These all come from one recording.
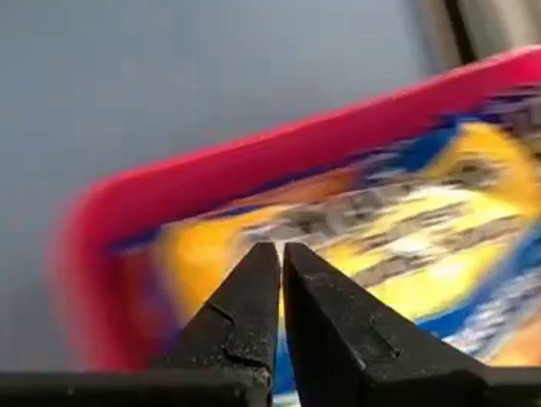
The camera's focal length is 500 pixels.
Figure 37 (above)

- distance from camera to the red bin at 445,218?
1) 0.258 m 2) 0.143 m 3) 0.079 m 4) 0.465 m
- 2)
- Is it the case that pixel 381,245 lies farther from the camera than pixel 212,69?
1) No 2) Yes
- 1)
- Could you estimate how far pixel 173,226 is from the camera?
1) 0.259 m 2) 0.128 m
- 2)
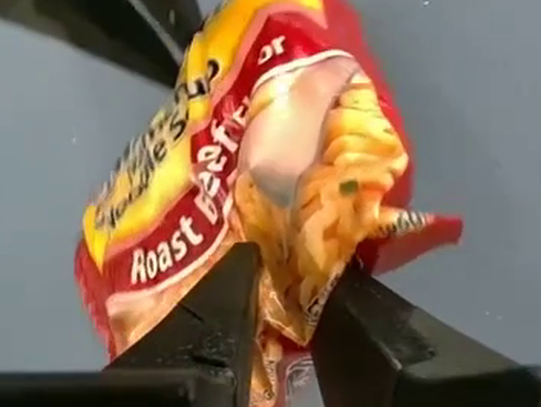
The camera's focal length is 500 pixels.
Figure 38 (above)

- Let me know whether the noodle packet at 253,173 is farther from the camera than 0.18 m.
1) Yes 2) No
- 2)
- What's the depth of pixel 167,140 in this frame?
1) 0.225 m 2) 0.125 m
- 2)
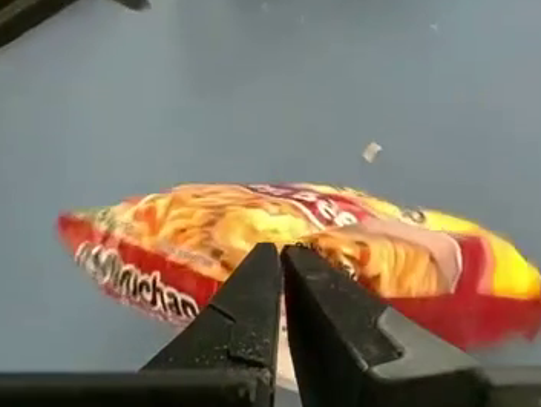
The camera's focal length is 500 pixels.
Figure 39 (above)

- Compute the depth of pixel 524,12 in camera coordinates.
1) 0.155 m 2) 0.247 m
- 2)
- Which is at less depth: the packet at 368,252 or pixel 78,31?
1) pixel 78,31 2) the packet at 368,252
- 2)
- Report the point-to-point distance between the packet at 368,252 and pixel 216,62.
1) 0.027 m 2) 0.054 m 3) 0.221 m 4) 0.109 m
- 3)
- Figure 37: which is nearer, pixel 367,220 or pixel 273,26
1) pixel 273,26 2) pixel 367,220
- 2)
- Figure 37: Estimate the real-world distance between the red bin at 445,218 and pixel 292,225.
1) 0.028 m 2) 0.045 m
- 2)
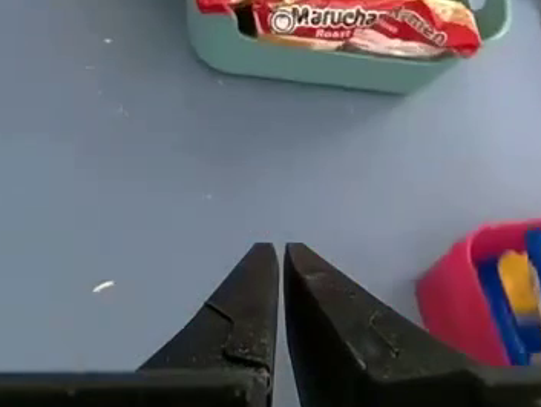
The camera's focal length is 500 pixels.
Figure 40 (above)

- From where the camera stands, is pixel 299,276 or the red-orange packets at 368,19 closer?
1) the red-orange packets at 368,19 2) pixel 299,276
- 2)
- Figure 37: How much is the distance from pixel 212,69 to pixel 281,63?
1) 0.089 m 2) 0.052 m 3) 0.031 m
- 3)
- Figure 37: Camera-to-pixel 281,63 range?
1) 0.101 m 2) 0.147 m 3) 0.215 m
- 3)
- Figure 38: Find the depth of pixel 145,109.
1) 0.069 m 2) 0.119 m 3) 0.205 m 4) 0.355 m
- 3)
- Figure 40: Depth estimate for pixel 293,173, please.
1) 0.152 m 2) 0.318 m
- 2)
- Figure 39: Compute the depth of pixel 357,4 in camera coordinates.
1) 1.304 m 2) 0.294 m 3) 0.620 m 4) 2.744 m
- 2)
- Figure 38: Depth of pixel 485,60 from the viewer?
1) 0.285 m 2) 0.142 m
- 2)
